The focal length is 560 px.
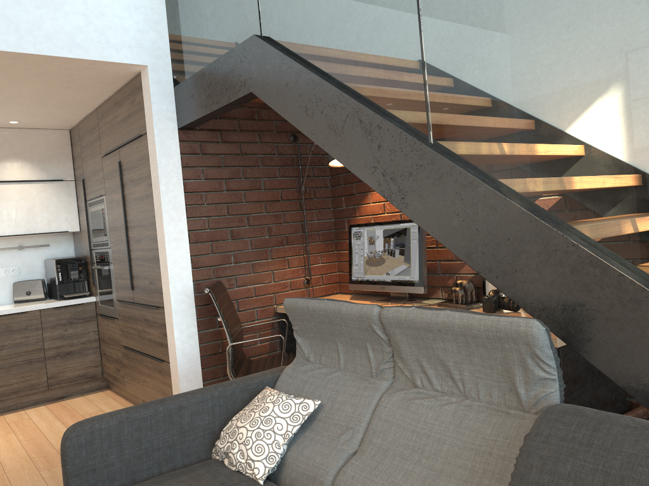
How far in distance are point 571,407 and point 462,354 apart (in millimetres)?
382

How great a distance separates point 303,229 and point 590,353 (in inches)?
112

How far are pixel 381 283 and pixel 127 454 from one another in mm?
2029

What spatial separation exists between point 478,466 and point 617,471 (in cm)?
43

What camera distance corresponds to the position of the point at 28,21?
314 centimetres

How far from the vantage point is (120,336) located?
178 inches

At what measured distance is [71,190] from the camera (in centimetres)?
519

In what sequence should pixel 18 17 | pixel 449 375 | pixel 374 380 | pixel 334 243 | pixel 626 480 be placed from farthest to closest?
pixel 334 243 → pixel 18 17 → pixel 374 380 → pixel 449 375 → pixel 626 480

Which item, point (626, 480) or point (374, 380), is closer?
point (626, 480)

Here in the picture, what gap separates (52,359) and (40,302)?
0.51 m

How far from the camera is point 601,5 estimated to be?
149cm

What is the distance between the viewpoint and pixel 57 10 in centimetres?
323

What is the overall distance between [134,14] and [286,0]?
1.37 m

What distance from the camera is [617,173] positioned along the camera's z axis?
1490mm

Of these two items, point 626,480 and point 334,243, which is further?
point 334,243

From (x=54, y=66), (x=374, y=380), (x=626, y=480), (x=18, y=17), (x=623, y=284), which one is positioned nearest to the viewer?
(x=626, y=480)

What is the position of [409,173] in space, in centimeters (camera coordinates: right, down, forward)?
(31, -25, 203)

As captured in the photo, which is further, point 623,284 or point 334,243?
point 334,243

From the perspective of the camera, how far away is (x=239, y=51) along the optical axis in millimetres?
2924

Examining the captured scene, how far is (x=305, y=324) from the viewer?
243 centimetres

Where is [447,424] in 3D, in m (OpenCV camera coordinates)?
(0.38, 0.56, 1.73)

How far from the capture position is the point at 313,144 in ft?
14.1

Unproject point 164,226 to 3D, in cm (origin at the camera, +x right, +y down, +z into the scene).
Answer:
(-102, -10, 357)
